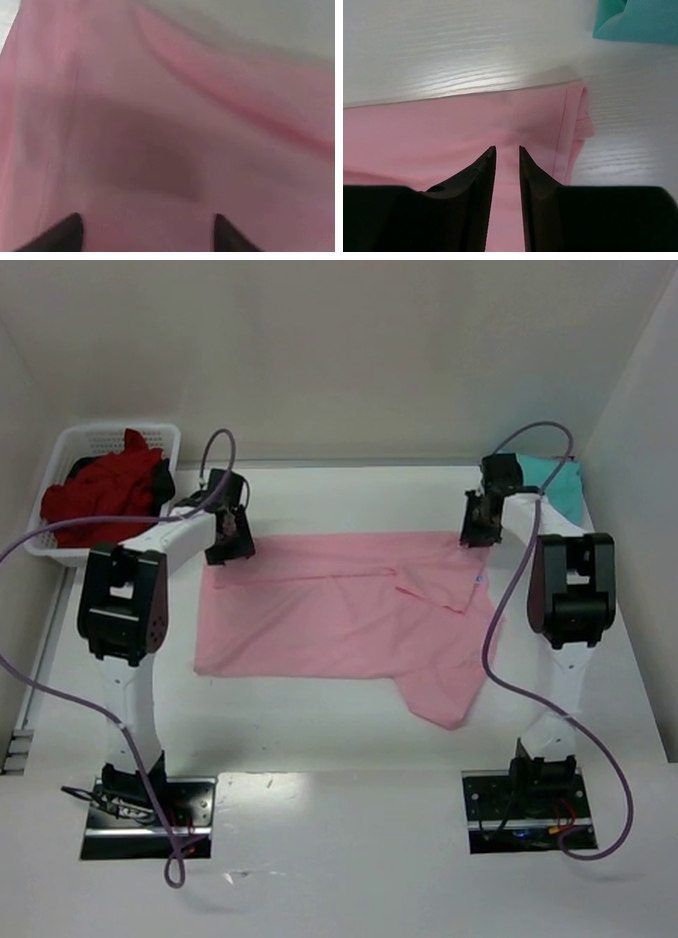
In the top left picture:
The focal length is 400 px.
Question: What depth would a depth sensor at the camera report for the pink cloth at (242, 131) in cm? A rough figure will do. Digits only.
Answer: 17

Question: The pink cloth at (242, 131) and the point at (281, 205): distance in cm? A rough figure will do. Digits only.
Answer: 4

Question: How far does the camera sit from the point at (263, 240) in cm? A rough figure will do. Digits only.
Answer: 18

